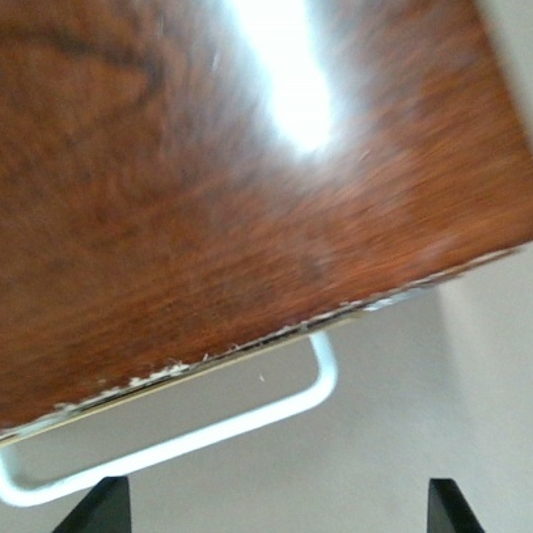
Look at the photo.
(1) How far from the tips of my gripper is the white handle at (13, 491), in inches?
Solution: 5.4 in
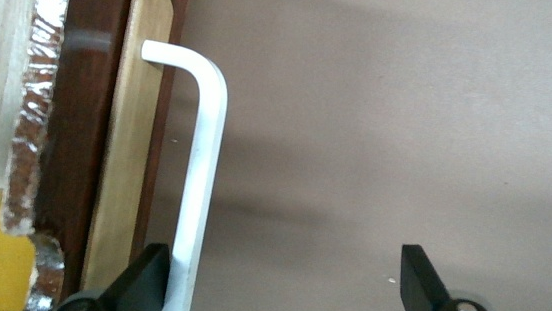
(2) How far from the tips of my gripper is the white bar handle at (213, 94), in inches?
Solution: 3.1 in
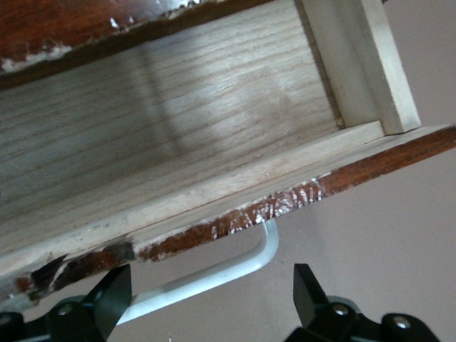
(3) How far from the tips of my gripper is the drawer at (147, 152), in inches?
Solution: 3.3 in
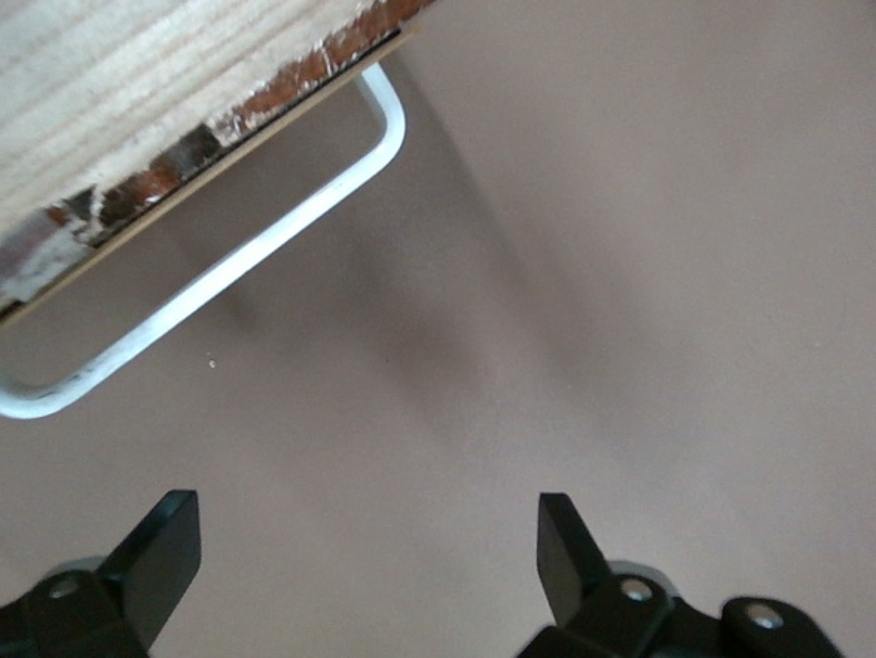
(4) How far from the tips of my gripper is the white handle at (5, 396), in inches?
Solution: 5.2 in
